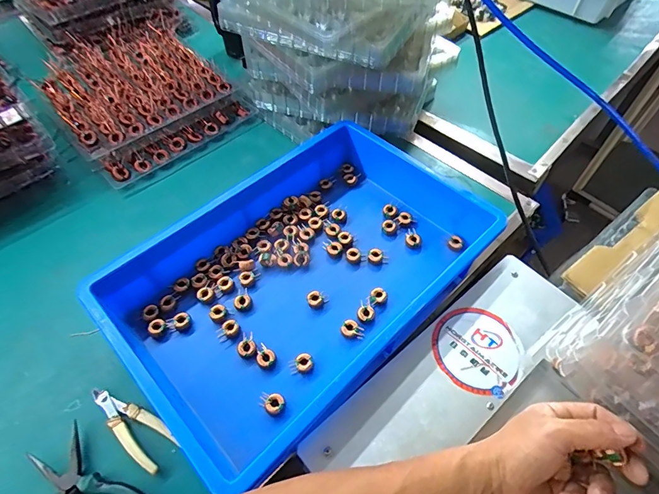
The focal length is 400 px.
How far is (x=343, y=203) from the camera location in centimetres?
60.1

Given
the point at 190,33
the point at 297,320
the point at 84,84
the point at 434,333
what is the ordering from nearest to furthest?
the point at 434,333 → the point at 297,320 → the point at 84,84 → the point at 190,33

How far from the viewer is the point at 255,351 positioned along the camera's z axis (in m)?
0.465

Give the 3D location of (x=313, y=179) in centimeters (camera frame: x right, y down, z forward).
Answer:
(-2.5, -10.4, 60.7)

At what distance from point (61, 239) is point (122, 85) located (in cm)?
29.8

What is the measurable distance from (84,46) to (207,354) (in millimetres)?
644

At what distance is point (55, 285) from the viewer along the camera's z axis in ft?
1.736

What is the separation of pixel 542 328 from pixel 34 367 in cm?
59.0

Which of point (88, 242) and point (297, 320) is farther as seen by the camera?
point (88, 242)

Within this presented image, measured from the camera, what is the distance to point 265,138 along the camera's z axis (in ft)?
2.335

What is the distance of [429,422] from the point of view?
39.2 centimetres

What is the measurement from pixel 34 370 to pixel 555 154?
0.810m

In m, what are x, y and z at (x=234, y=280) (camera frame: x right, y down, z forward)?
(-0.124, 0.044, 0.518)

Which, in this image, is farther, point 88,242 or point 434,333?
point 88,242

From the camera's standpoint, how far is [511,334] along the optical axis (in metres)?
0.444

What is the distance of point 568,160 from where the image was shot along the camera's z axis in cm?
135.6

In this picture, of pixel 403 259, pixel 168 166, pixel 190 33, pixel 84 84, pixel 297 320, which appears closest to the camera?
pixel 297 320

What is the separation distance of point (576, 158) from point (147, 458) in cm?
147.0

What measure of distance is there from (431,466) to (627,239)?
41.1cm

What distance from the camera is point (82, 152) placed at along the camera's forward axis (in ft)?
2.028

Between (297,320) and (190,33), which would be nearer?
(297,320)

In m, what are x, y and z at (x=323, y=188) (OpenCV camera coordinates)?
(-0.010, -0.092, 0.617)

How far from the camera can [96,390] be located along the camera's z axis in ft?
1.464
